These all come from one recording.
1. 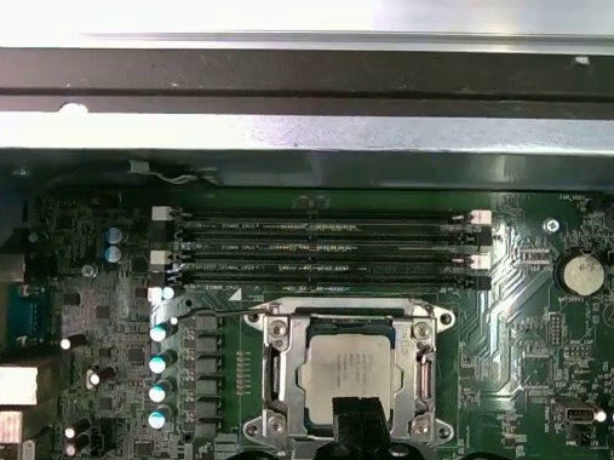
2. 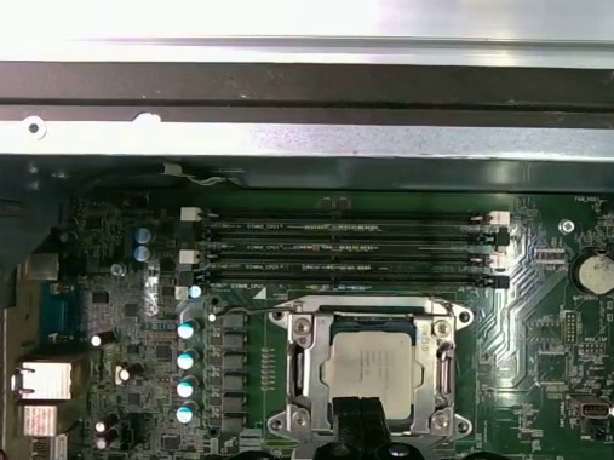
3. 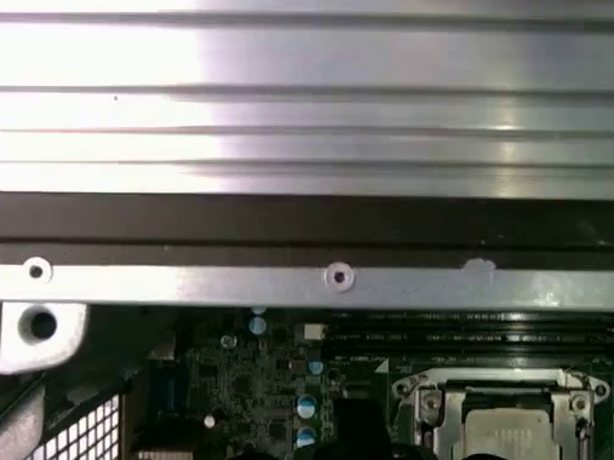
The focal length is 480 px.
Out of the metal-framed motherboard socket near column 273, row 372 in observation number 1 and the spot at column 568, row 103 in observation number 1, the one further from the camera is the metal-framed motherboard socket near column 273, row 372 in observation number 1.
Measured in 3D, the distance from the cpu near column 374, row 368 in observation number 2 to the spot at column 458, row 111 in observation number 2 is 0.166 m.
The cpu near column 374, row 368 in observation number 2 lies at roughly 0.233 m from the camera.
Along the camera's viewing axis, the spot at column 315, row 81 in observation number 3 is 0.256 m out.
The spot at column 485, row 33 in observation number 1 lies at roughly 0.260 m from the camera.
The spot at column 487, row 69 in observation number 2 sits 0.092 m from the camera.
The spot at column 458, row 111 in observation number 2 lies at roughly 0.094 m from the camera.
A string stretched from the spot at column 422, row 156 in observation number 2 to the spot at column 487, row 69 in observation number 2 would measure 0.021 m.
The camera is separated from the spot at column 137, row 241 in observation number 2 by 0.247 m.
